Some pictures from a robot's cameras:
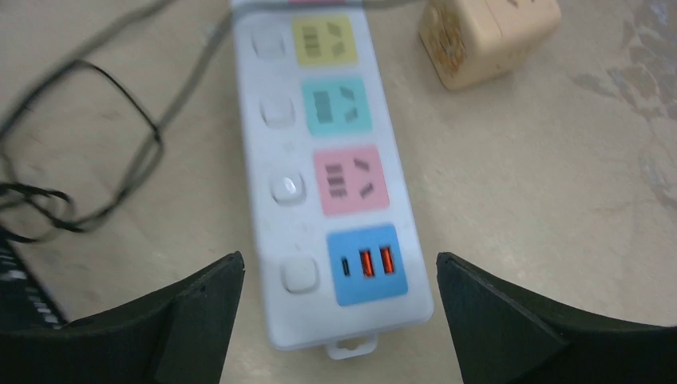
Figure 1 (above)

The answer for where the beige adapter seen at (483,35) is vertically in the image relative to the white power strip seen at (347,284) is up.
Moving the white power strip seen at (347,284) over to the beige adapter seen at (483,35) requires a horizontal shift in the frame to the right.
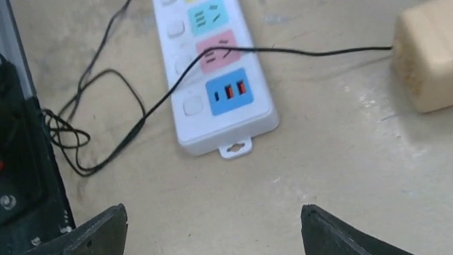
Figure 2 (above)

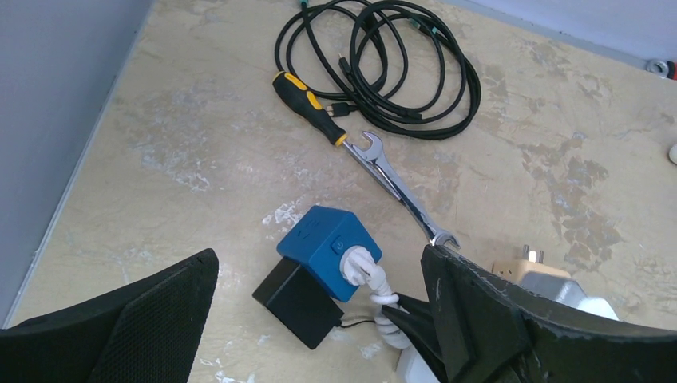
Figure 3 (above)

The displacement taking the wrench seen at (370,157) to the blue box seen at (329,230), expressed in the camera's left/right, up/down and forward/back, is 2 inches to the left, 3 inches down and 4 inches back.
